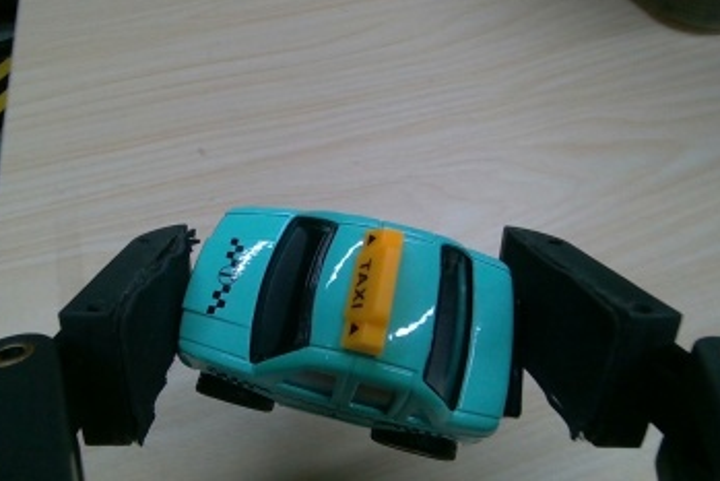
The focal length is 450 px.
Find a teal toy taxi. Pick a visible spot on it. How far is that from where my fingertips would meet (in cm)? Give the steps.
Where the fingertips would meet: at (345, 263), depth ≈ 11.4 cm
Teal toy taxi: at (347, 323), depth ≈ 6.9 cm
Forward = object depth − fingertip depth = 6.9 − 11.4 = -4.5 cm
Right of the fingertips ≈ -0.3 cm
Down from the fingertips ≈ 0.6 cm
Total distance = √(forward² + right² + down²) = √((-4.5)² + (-0.3)² + 0.6²) = 4.5 cm
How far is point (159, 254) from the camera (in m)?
0.080
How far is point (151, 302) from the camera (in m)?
0.073
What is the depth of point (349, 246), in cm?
7.6
